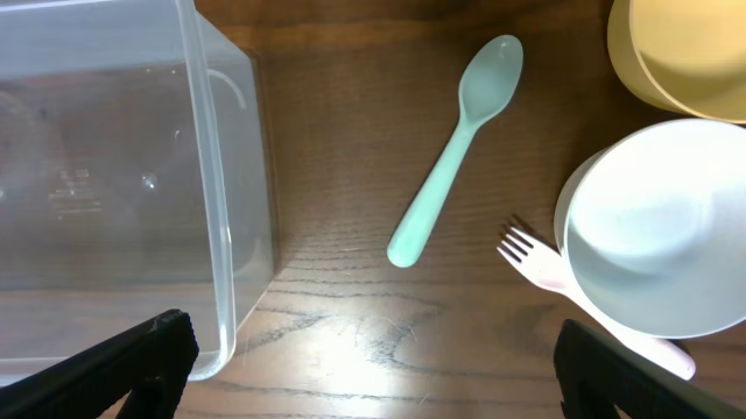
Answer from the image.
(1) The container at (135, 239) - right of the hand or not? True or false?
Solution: False
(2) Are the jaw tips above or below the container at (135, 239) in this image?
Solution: Below
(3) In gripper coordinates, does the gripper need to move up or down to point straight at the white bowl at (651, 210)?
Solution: Down
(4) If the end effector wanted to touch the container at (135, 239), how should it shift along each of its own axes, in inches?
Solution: Left: 6.9 inches / down: 2.6 inches / forward: 6.7 inches
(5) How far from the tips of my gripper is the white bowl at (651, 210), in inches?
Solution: 9.4 inches
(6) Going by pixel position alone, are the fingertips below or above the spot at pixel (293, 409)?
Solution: Above
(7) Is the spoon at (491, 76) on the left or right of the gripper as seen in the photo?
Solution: Right
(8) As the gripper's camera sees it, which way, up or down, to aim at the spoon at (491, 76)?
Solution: Up
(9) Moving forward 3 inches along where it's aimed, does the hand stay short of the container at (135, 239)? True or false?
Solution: True
